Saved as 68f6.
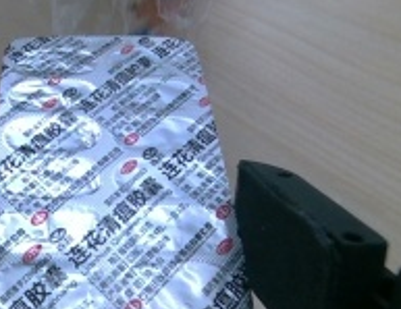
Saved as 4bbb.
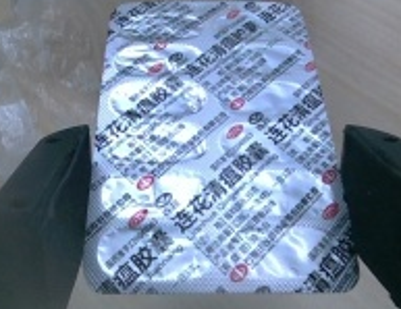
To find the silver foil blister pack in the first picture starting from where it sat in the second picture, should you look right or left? left
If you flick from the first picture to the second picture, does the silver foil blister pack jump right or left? right
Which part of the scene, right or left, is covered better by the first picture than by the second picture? right
